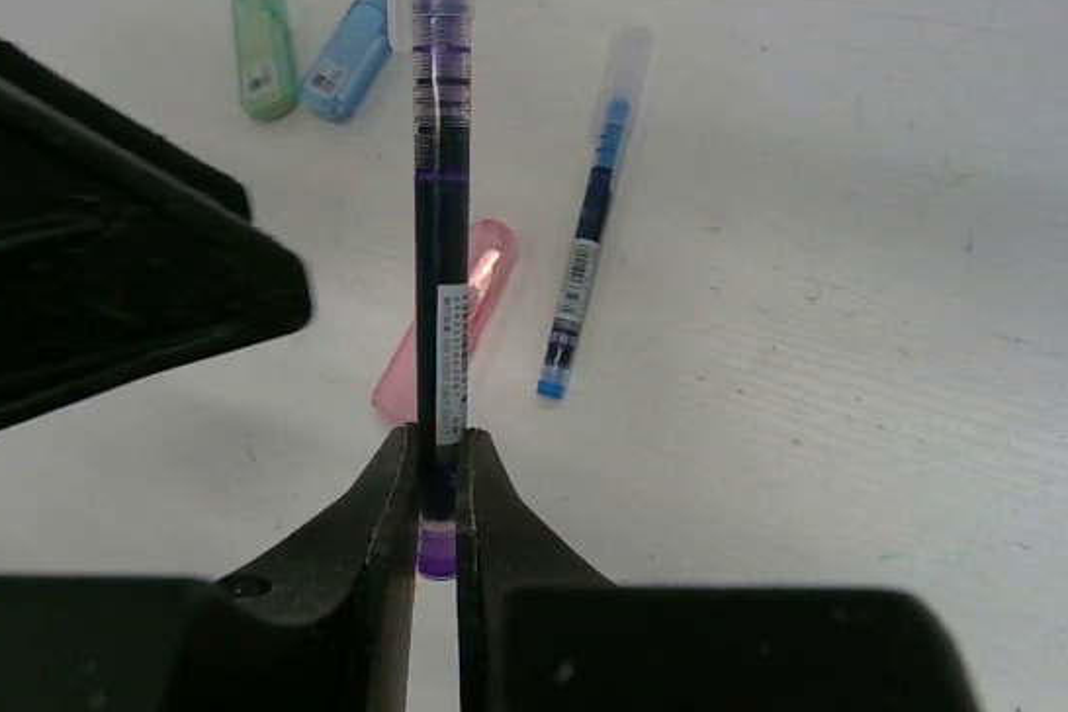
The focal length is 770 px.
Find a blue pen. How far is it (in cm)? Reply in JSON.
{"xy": [628, 47], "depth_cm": 29.0}
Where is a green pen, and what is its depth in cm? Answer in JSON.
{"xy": [261, 8], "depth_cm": 35.2}
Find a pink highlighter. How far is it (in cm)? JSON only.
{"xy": [495, 249], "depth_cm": 28.9}
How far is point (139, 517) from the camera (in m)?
0.341
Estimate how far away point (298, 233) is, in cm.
33.4
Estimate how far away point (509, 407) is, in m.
0.284
